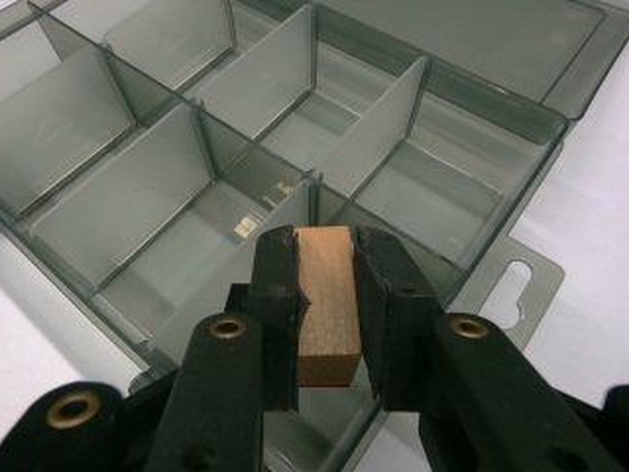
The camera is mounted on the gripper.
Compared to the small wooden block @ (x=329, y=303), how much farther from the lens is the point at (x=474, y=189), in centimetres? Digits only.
7.9

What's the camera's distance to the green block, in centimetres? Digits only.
Green block not visible

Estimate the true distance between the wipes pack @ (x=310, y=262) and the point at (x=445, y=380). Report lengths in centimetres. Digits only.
No wipes pack in view

